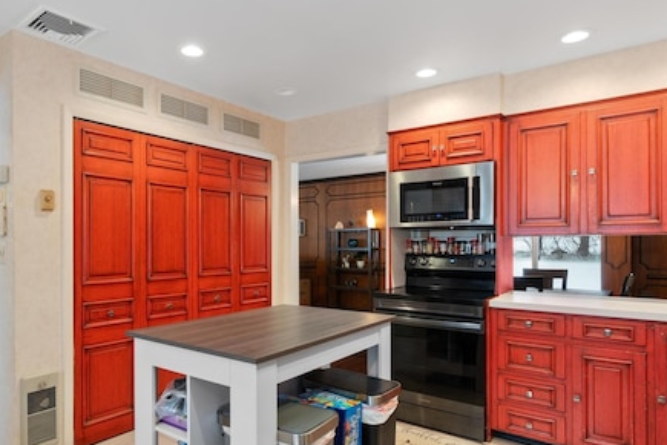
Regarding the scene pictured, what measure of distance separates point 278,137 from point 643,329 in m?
3.34

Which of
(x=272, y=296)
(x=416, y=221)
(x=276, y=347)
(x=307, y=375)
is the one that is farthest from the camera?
(x=272, y=296)

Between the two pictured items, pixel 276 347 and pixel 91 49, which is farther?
pixel 91 49

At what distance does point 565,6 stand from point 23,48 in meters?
3.07

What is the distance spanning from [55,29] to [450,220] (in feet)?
9.55

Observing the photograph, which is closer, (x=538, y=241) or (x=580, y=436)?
(x=580, y=436)

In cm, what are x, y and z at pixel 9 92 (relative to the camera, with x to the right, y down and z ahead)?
(-193, -77, 259)

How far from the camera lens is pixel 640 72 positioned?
3169 millimetres

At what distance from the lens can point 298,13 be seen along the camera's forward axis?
2582 mm

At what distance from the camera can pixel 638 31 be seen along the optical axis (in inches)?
117

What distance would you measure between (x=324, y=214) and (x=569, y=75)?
17.2 ft

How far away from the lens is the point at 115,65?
3162 millimetres

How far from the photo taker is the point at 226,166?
407 centimetres

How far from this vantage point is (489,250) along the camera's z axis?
371cm

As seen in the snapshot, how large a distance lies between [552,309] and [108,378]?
2.98 m

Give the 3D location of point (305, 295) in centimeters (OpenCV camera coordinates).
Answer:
(-51, 128, 797)

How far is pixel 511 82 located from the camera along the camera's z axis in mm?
3579

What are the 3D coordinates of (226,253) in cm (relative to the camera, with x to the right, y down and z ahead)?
(-97, 28, 403)

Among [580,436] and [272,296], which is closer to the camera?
[580,436]

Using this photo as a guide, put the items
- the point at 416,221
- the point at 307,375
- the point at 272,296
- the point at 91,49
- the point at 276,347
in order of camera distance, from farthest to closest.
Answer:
the point at 272,296, the point at 416,221, the point at 91,49, the point at 307,375, the point at 276,347

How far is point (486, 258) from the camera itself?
3.71 meters

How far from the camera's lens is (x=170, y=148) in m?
3.55

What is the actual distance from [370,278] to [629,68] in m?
4.99
